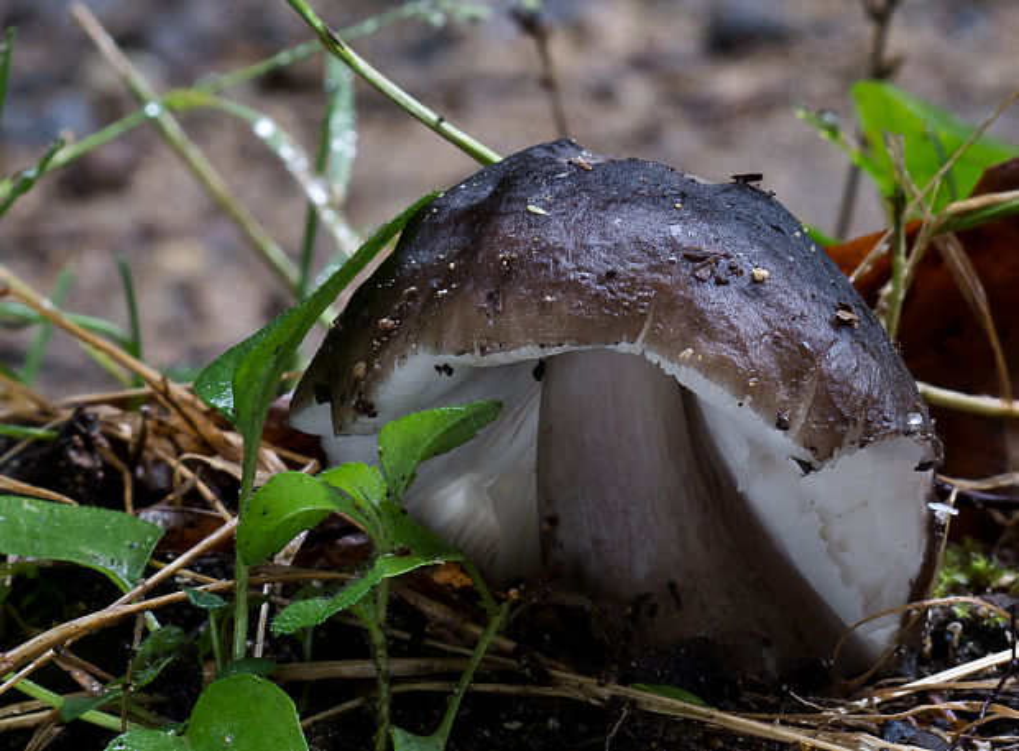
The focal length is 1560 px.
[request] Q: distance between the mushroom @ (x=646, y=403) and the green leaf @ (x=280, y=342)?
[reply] 50 millimetres
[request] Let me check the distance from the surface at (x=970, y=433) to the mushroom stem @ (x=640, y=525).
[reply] 66 millimetres
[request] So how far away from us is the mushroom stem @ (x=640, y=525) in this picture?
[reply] 201 millimetres
